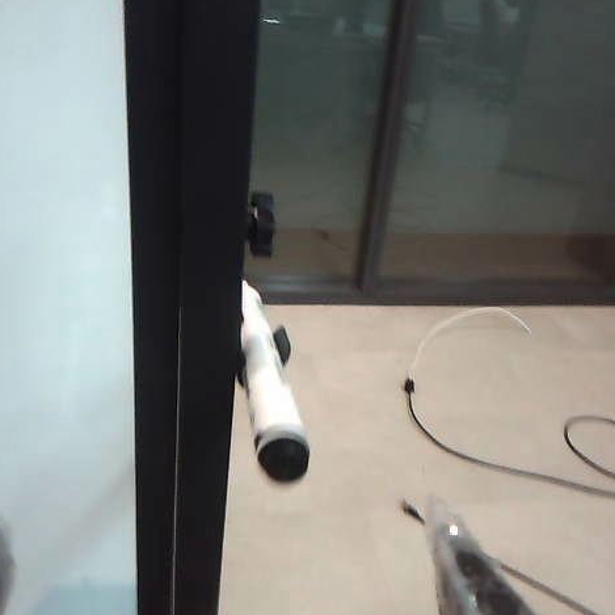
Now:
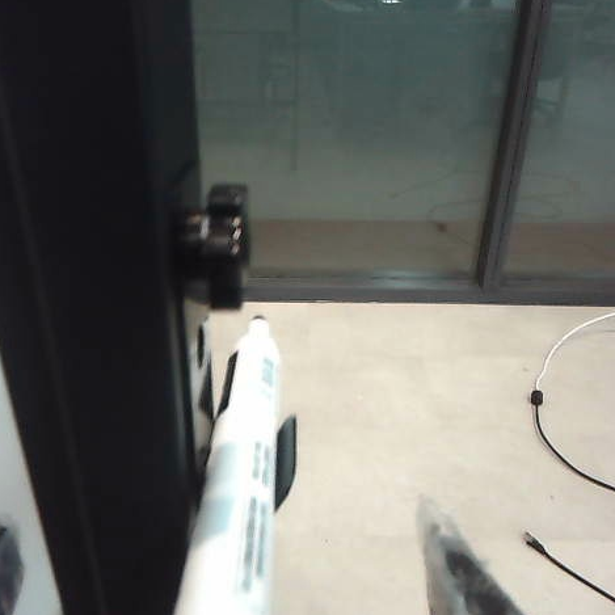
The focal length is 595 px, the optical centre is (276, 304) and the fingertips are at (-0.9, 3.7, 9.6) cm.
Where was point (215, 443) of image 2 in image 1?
[245, 335]
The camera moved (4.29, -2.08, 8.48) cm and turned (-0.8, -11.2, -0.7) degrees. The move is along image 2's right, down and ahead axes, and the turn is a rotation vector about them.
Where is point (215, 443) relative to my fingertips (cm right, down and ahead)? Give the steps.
In image 1: (245, 335)
Lens distortion: small
Without the rotation = (245, 335) rotated by (0.8, 11.2, 0.7) degrees = (362, 327)
Parallax in x = 362 - 215 = 147 px
Pixels from centre = 362 - 276 = 86 px
Depth = (focal length · move right - pixels from centre · move ahead) / parallax = (595 · 4.29 - 86 · 8.48) / 147 = (2552.55 - 729.28) / 147 = 1823.27 / 147 = 12.4 cm
Right of the camera = (x - centre x) · depth / focal length = (215 - 276) · 12.4 / 595 = -1.3 cm
Down from the camera = (y - centre y) · depth / focal length = (443 - 304) · 12.4 / 595 = 2.9 cm
Offset = (right, down, depth) - fingertips = (-1.3, 2.9, 12.4) - (-0.9, 3.7, 9.6) = (-0.4, -0.8, 2.8) cm
Between the fingers? no
